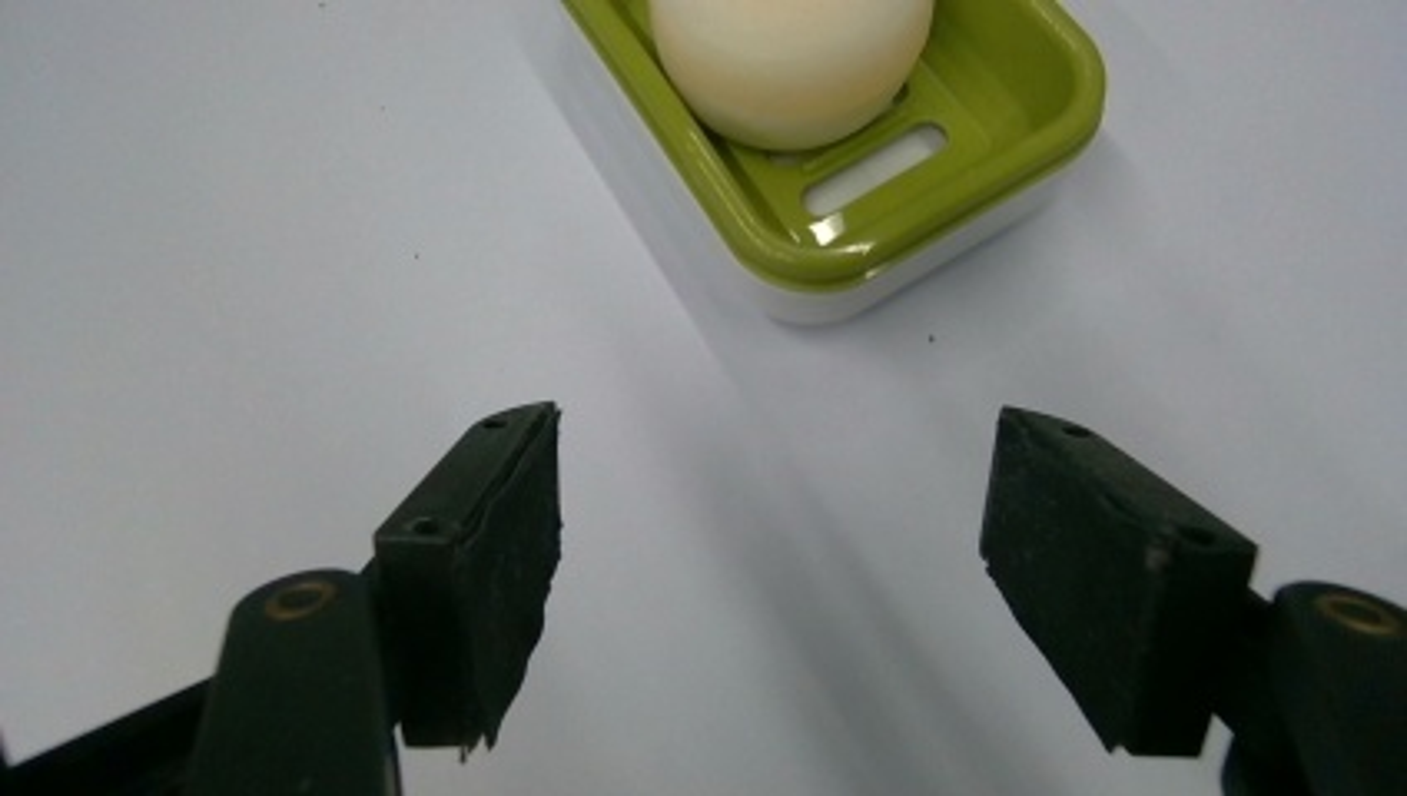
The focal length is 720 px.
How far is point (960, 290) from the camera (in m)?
0.179
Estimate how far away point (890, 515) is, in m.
0.166
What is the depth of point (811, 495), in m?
0.169
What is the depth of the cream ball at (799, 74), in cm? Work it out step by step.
True span ≈ 5.5 cm
Opposite edges: (668, 74), (907, 74)
Span in the image = 907 − 668 = 239 px
Distance = focal length × true span / span in the image = 720 × 5.5 / 239 = 16.6 cm
